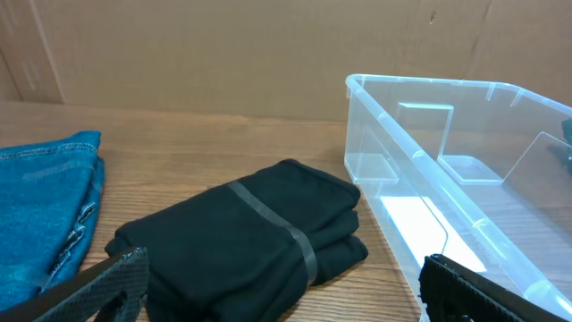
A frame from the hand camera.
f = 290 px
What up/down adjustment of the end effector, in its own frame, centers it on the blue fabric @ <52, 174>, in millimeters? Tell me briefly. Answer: It's 82 mm down.
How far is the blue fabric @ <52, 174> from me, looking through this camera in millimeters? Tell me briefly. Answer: Looks like 321 mm.
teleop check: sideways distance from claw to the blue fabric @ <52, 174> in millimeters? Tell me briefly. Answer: About 262 mm left, I think.
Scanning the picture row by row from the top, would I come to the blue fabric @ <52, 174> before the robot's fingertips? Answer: Yes.
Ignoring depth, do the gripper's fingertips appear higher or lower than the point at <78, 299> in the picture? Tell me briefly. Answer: In the picture, the gripper's fingertips appear higher than the point at <78, 299>.
